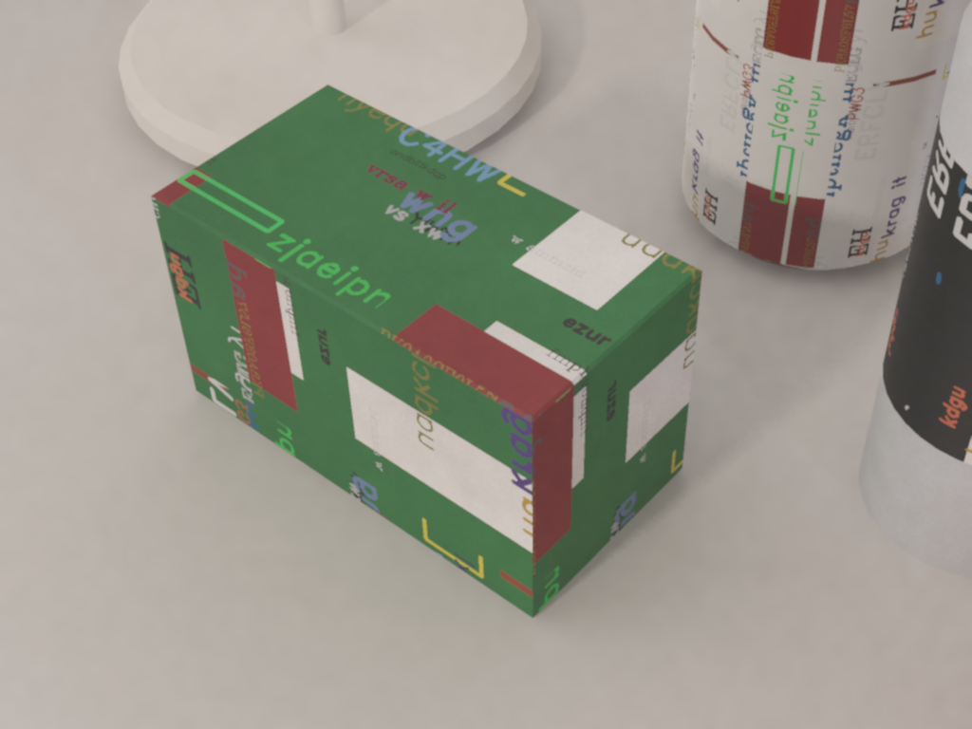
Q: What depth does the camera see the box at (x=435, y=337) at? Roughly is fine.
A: The camera sees the box at (x=435, y=337) at a depth of 337 mm.
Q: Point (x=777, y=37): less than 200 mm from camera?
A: No
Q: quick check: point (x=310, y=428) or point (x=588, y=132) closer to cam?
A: Between point (x=310, y=428) and point (x=588, y=132), the one more in the foreground is point (x=310, y=428).
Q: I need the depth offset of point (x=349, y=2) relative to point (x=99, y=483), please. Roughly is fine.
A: The depth of point (x=349, y=2) exceeds that of point (x=99, y=483) by 141 mm.
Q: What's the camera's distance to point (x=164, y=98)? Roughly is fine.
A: Along the camera's viewing axis, point (x=164, y=98) is 504 mm out.
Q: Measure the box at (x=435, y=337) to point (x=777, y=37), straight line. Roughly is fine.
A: As the crow flies, the box at (x=435, y=337) to point (x=777, y=37) is 139 mm.
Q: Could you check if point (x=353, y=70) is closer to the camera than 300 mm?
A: No
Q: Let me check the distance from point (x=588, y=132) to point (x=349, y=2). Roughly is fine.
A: The vector from point (x=588, y=132) to point (x=349, y=2) has a length of 105 mm.
